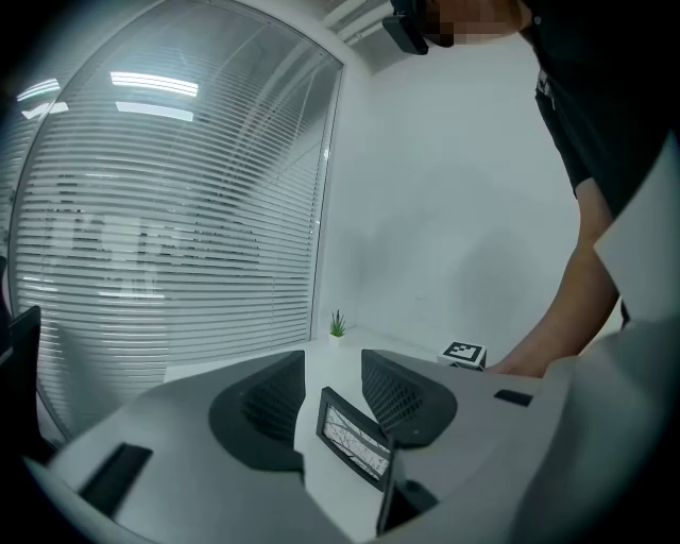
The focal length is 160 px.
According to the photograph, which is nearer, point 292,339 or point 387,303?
point 292,339

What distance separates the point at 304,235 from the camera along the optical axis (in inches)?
23.99

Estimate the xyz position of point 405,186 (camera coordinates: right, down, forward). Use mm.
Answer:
(306, -401, 666)

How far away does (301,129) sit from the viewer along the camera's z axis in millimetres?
528

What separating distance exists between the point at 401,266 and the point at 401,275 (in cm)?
4.3

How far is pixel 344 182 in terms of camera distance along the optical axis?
67.8cm

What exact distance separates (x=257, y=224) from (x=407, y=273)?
2.014 ft

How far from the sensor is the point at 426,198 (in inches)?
23.81

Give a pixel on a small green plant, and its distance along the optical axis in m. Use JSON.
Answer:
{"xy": [338, 324], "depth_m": 0.609}

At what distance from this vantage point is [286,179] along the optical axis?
52.7 centimetres

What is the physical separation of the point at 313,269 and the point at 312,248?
3.37 inches

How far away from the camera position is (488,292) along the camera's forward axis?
457mm

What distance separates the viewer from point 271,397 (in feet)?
0.209

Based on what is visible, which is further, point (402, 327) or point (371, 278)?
point (371, 278)

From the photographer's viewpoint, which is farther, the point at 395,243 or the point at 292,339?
the point at 395,243

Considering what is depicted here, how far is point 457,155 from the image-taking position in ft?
1.653

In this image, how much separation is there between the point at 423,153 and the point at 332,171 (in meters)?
0.442

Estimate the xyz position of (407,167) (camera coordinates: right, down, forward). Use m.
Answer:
(0.323, -0.503, 0.653)
